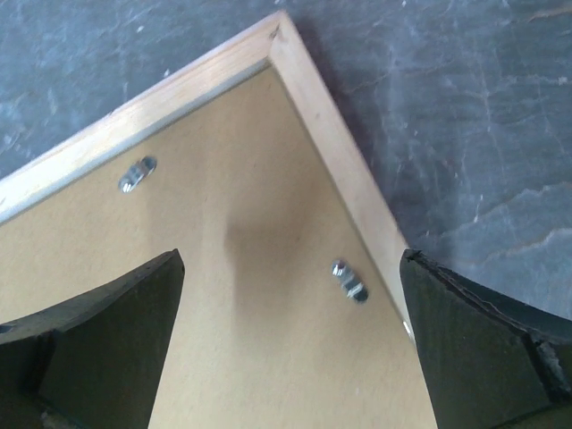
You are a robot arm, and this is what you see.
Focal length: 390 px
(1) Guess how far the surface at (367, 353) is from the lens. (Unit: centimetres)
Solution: Around 18.8 centimetres.
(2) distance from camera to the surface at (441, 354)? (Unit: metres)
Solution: Approximately 0.107 metres.
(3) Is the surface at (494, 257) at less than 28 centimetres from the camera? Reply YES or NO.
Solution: YES
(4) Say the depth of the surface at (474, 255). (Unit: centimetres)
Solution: About 17.7 centimetres.
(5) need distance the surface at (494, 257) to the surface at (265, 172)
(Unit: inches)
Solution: Best guess: 4.5 inches.
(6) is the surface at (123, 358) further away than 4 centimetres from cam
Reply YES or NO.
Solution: YES
